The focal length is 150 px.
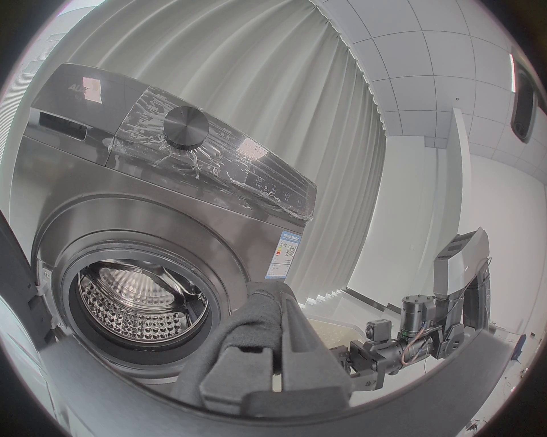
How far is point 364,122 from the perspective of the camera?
1345mm

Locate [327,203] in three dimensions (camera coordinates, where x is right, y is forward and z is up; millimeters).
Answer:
(441, 1155, 123)

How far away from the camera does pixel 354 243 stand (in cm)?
182.5

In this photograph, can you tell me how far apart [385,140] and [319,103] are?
2186mm

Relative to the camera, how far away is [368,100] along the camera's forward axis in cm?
141.1

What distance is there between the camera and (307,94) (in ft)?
2.603

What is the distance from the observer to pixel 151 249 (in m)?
0.170

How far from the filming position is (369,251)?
2072 millimetres

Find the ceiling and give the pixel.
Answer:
[434, 57]

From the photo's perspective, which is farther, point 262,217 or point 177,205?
point 262,217

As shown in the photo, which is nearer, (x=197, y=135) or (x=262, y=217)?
(x=197, y=135)

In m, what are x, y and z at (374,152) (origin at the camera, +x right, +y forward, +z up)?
(1.424, 1.721, 0.921)

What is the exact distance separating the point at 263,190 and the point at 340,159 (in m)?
1.170

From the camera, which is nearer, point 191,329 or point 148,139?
point 148,139

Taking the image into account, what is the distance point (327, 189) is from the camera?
43.52 inches

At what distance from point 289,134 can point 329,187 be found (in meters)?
0.547

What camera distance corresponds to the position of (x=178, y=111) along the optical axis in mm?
140

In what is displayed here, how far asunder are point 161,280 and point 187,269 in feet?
1.174
